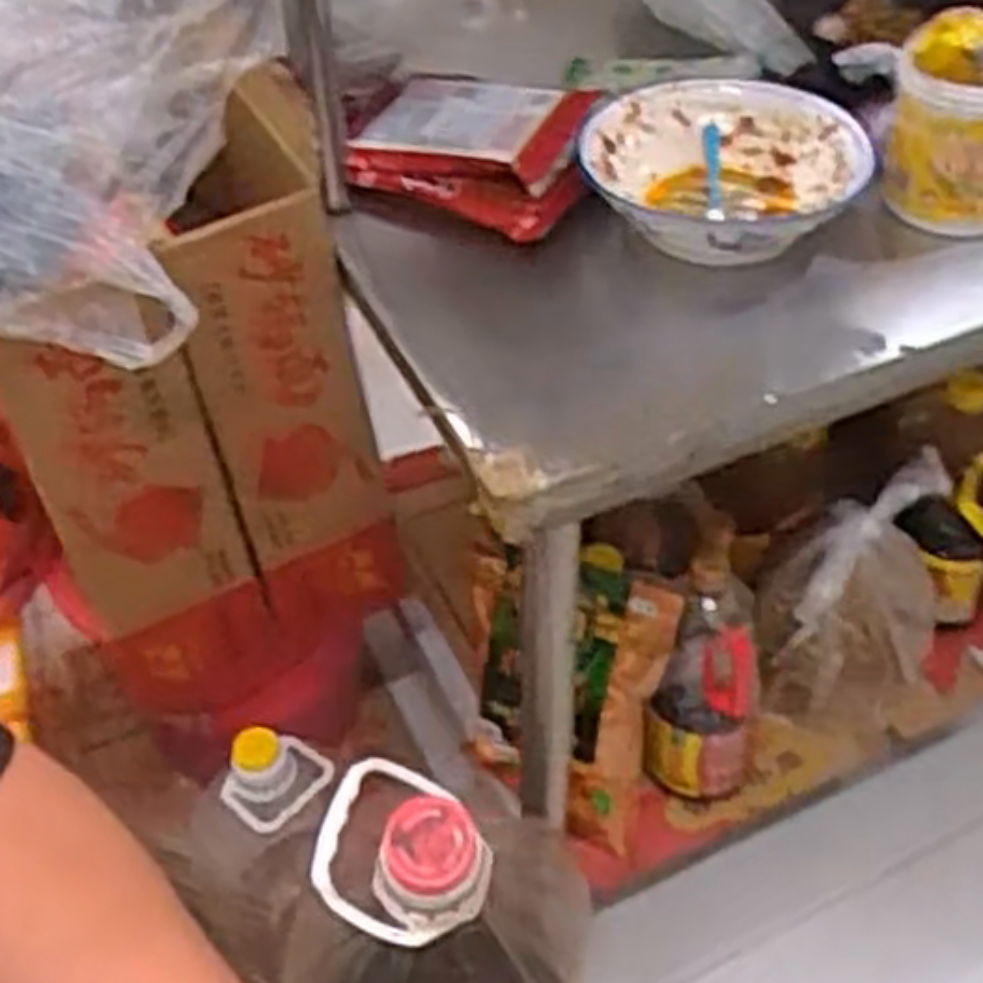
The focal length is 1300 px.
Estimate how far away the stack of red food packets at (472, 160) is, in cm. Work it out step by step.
Edge pixels: (345, 160), (575, 160)
Real size ≈ 20.2 cm
Size in the image = 575 - 345 = 230 px
Distance from the camera = focal length * real size / size in the image = 1300 * 20.2 / 230 = 114.2 cm
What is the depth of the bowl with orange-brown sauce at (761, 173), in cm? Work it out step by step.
Edge pixels: (578, 164), (875, 164)
Real size ≈ 24.0 cm
Size in the image = 875 - 578 = 297 px
Distance from the camera = focal length * real size / size in the image = 1300 * 24.0 / 297 = 105.1 cm
